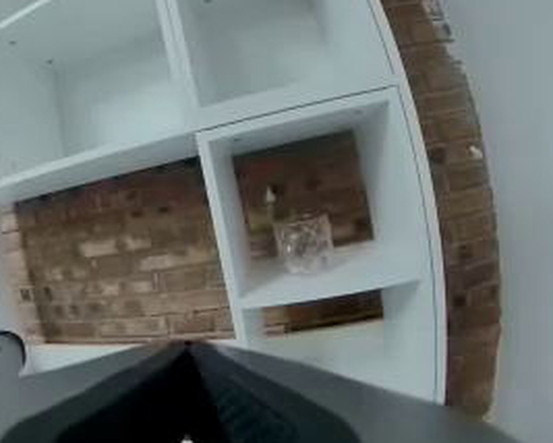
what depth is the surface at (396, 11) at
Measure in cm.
68.8 cm.
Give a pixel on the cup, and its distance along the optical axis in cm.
(301, 241), 48.7 cm
